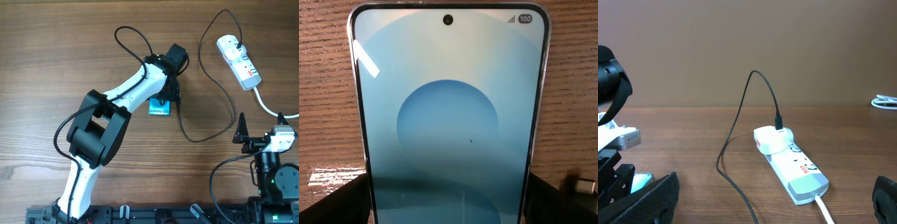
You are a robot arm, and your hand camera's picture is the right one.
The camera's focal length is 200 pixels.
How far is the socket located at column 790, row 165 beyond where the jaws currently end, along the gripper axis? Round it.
Around 21 cm.
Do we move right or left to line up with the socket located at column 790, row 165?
Right.
